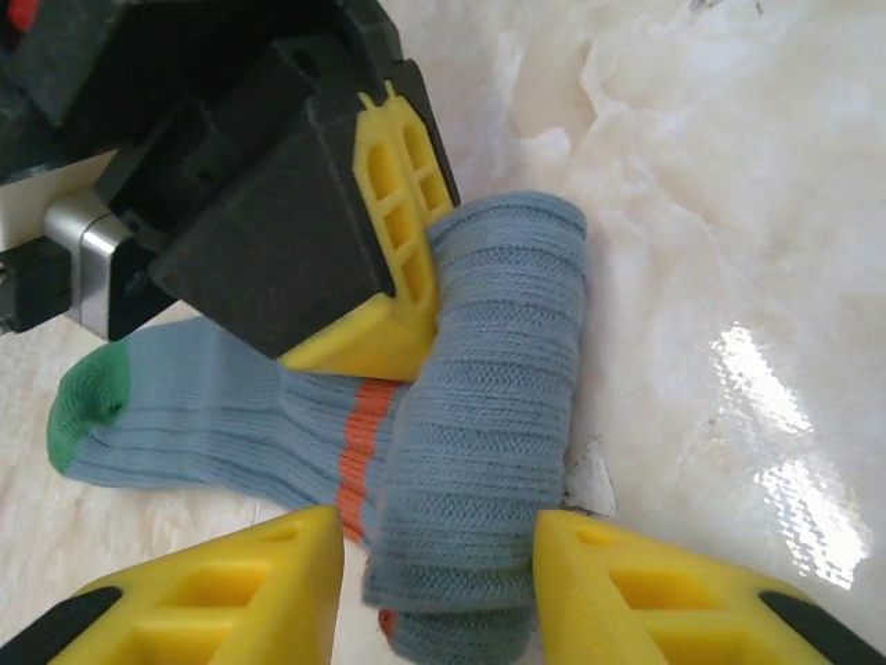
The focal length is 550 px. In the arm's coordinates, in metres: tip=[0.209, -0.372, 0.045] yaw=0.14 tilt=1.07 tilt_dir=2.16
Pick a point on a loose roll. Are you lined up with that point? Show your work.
Loose roll: pixel (483, 444)
Going straight down, the gripper lands at: (449, 537)
Gap right in the picture ≈ 0.006 m
Gap up in the picture ≈ 0.016 m
Picture right, in the arm's axes = (cos(yaw), sin(yaw)) = (cos(0.14), sin(0.14)) = (0.990, 0.140)
Picture up, in the arm's axes = (-sin(yaw), cos(yaw)) = (-0.140, 0.990)
Move = gap right * picture right + gap up * picture up = 0.006 * (0.990, 0.140) + 0.016 * (-0.140, 0.990) = (0.004, 0.017) m
Target = tip + move = (0.209, -0.372) + (0.004, 0.017) = (0.213, -0.355) m
Distance to move = sqrt(0.004^2 + 0.017^2) = 0.017 m
Lined up (within 0.02 m)? 0.017 < 0.02, so yes
